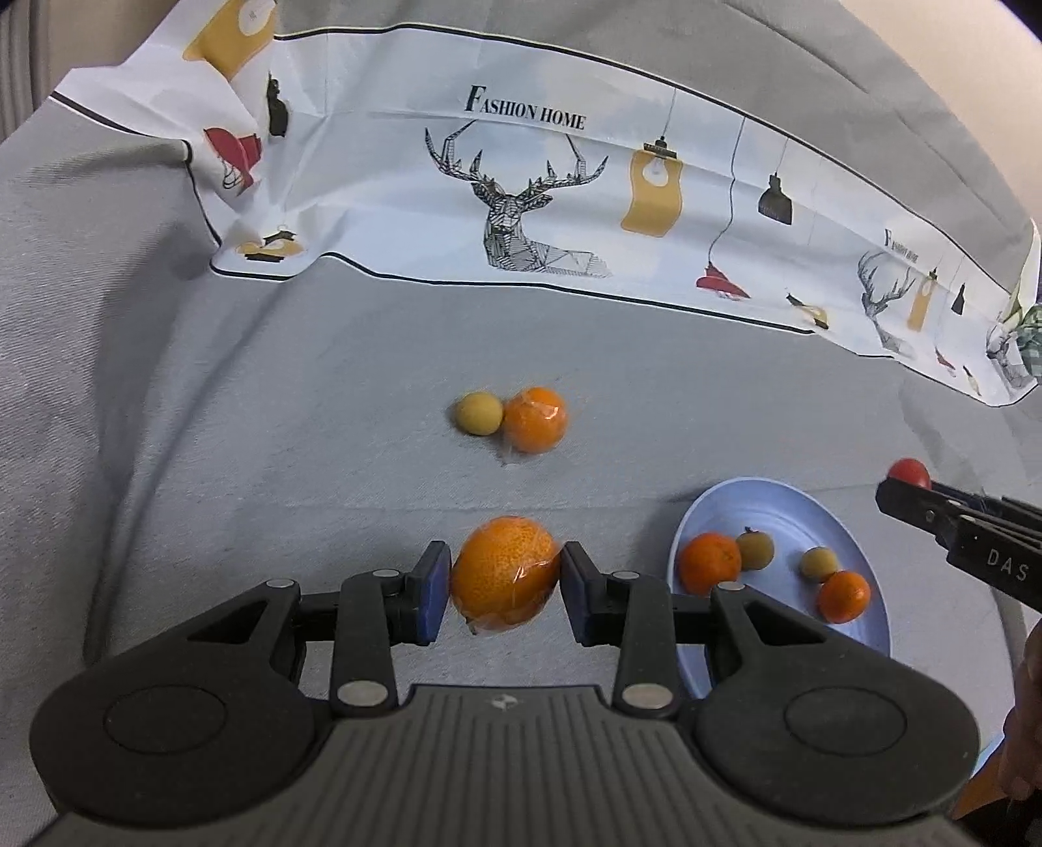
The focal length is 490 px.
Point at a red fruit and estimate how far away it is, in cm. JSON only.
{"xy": [910, 472], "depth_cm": 18.5}
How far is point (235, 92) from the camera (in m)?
0.257
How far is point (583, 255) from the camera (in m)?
0.463
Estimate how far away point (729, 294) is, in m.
0.499
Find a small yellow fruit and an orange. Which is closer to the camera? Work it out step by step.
Small yellow fruit: pixel (479, 413), depth ~ 28.9 cm
Orange: pixel (505, 571), depth ~ 13.6 cm
Depths: 13.6 < 28.9
Answer: orange
